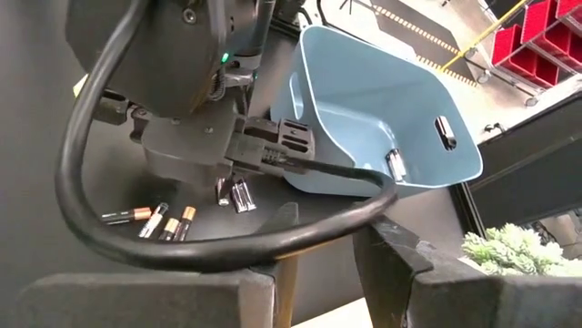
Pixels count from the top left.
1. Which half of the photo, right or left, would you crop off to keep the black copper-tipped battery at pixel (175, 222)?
right
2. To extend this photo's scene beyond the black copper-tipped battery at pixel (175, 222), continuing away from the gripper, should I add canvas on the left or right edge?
left
